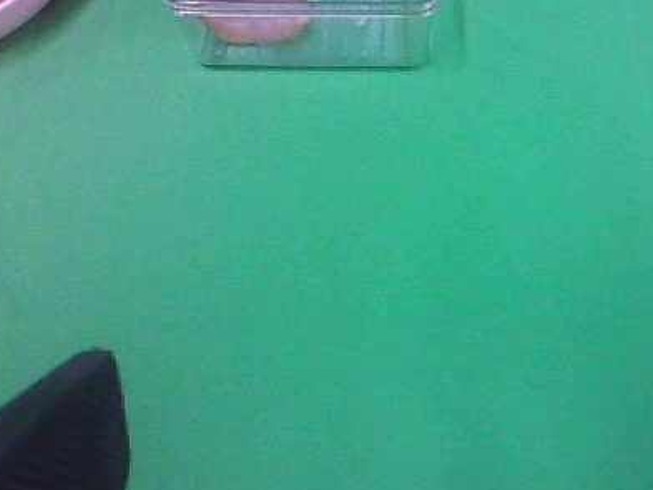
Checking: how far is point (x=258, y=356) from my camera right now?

35.6 cm

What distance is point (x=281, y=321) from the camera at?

36.3 cm

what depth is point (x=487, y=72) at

42.4 cm

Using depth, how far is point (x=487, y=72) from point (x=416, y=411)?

18.5 cm

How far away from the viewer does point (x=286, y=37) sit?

42.0 cm

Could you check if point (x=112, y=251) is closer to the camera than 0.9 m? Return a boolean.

true

